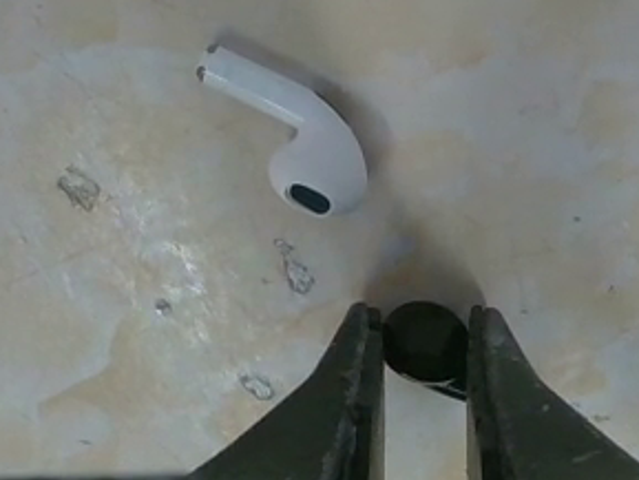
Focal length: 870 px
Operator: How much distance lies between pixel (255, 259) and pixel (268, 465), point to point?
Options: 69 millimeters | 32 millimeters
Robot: 69 millimeters
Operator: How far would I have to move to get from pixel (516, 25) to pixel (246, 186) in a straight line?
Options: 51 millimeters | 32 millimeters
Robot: 51 millimeters
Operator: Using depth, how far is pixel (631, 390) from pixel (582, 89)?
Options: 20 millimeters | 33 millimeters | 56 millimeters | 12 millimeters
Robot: 56 millimeters
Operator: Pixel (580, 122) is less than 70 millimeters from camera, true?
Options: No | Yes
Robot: No
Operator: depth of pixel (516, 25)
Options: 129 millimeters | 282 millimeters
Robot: 129 millimeters
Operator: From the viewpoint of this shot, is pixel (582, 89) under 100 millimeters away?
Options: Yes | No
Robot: No
